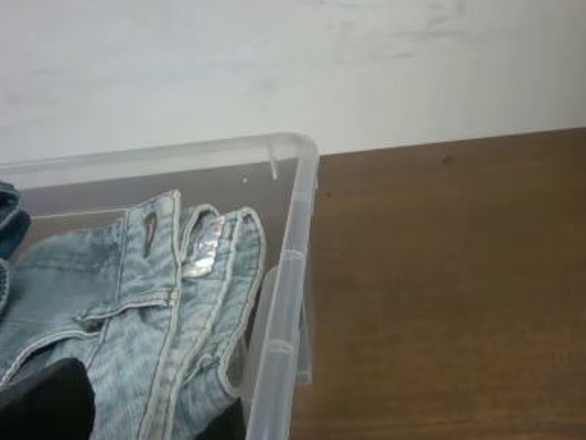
[request] How far from the surface at (x=580, y=274) is the surface at (x=32, y=114)?
[a] 25 cm [b] 40 cm [c] 62 cm
[reply] c
[request] So how far away from us is the surface at (x=460, y=175) in this picture?
[a] 30 cm [b] 53 cm [c] 157 cm [d] 91 cm
[reply] b
[request] Give me the difference in range between the surface at (x=257, y=66) and the surface at (x=370, y=251), the first being farther.
[a] 3 cm [b] 14 cm [c] 7 cm
[reply] b
[request] nearer the camera? the surface at (x=32, y=114) or the surface at (x=580, y=274)
[a] the surface at (x=32, y=114) [b] the surface at (x=580, y=274)
[reply] b
[request] How far does the camera sit from the surface at (x=484, y=236)?
[a] 30 cm [b] 21 cm [c] 42 cm [d] 61 cm
[reply] c
